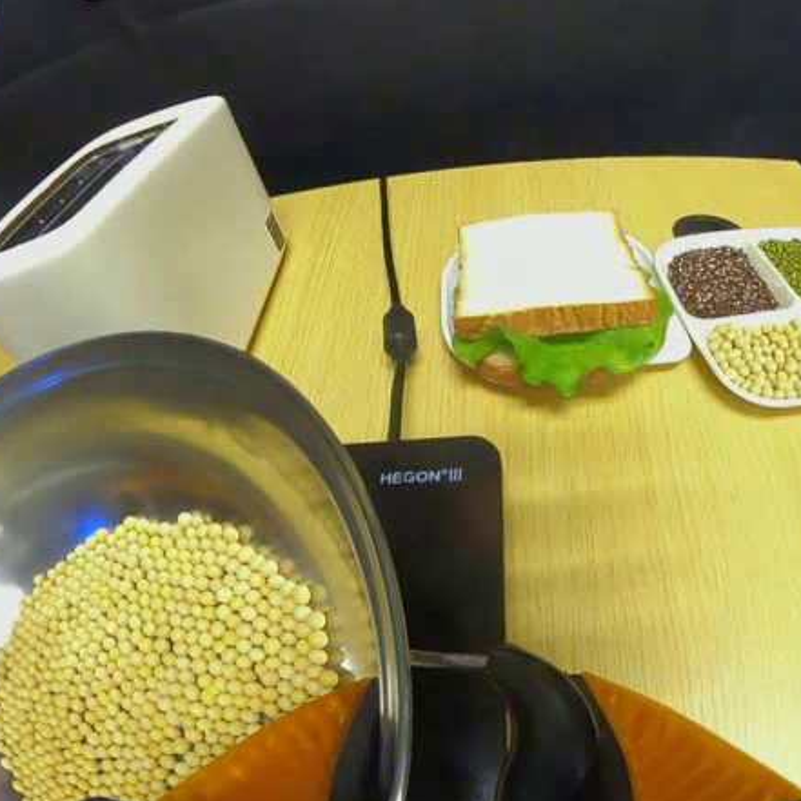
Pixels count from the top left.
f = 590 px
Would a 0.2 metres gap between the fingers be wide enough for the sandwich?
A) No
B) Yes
B
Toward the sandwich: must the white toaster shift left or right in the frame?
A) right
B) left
A
